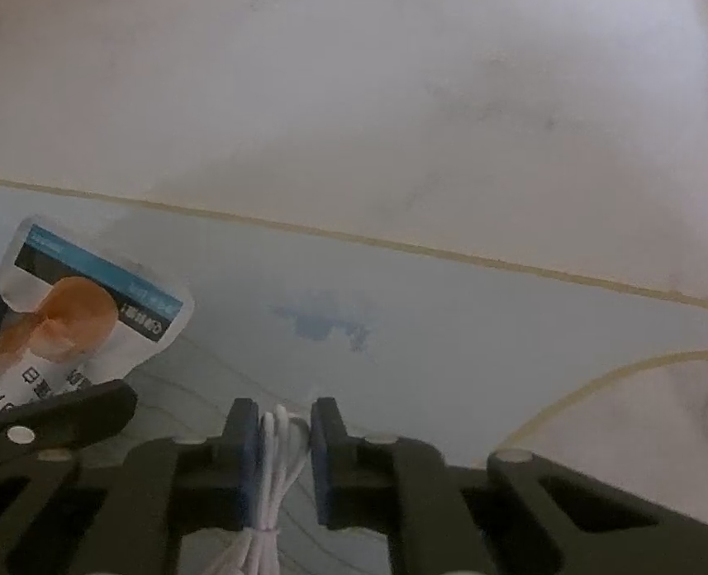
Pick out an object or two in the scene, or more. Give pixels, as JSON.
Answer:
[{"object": "bundled white cable", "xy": [277, 473]}]

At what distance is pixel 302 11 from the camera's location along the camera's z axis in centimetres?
33.3

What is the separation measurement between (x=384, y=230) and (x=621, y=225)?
3.77 inches

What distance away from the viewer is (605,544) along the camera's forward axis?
65 millimetres

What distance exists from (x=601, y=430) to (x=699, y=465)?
37 mm

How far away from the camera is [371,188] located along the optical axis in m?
0.243

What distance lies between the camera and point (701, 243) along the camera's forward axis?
0.729 ft

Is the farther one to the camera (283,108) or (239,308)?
(283,108)

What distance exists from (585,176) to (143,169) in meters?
0.191

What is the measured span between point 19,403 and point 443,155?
189 millimetres

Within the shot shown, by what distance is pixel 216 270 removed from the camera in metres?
0.220

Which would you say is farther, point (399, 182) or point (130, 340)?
point (399, 182)

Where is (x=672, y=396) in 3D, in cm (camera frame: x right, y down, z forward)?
(10.7, 3.6, 18.3)

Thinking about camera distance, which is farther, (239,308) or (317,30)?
(317,30)

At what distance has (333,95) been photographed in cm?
28.3

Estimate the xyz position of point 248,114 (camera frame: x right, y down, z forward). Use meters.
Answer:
(-0.049, -0.081, 0.276)

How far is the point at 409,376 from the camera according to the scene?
192 millimetres

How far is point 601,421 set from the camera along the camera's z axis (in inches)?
7.06
